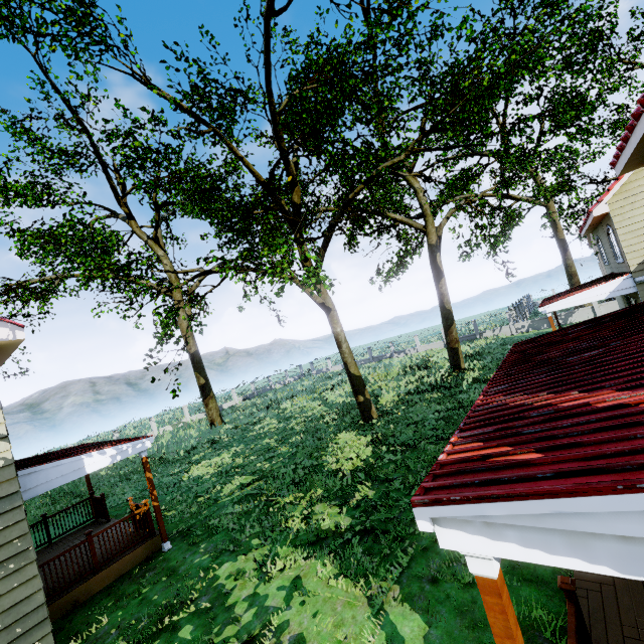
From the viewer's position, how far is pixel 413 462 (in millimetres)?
10086

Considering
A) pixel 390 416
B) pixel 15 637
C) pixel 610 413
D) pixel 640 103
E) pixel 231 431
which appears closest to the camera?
pixel 610 413

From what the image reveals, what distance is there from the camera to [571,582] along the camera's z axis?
3176 millimetres

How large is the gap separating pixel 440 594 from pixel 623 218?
14.5m

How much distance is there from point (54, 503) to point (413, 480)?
20.0 metres

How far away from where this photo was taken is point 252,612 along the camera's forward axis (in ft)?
19.5

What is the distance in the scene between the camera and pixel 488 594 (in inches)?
79.2

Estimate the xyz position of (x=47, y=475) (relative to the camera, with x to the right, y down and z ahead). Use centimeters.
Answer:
(-651, 364, 765)

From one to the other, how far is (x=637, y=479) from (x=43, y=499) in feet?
87.7

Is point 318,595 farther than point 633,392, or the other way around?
point 318,595

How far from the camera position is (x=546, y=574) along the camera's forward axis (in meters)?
4.96

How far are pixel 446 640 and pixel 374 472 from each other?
5.68 m

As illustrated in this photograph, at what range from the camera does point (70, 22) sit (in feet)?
33.7

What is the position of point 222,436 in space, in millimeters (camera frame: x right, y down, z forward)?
(-6796, 7831, 22078)

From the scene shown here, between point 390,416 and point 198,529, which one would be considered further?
point 390,416

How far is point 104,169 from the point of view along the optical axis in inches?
984

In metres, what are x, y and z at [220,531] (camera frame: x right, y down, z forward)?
(-2.92, 6.06, 9.30)

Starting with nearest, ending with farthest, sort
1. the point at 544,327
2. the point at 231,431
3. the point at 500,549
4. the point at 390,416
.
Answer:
1. the point at 500,549
2. the point at 390,416
3. the point at 231,431
4. the point at 544,327

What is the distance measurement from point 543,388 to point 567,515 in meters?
1.95

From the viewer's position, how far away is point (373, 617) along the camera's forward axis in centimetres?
510

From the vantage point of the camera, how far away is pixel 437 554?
6.00 m

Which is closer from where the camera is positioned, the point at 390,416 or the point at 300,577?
the point at 300,577

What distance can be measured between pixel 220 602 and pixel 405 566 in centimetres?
376
